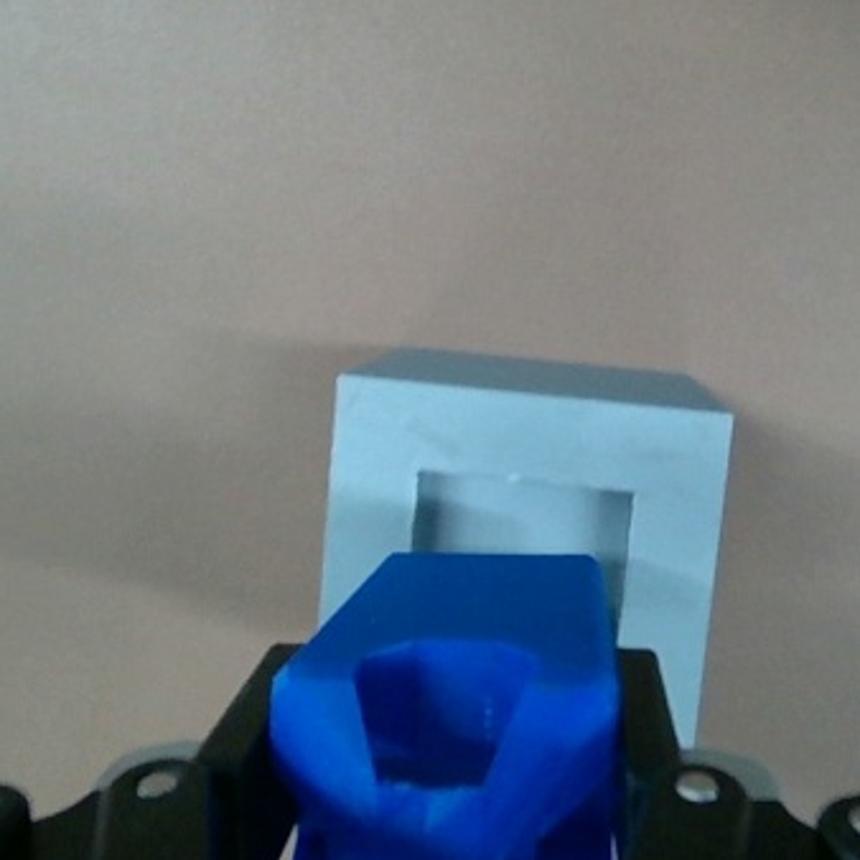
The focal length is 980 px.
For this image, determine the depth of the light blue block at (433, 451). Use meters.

The light blue block at (433, 451) sits about 0.224 metres away.

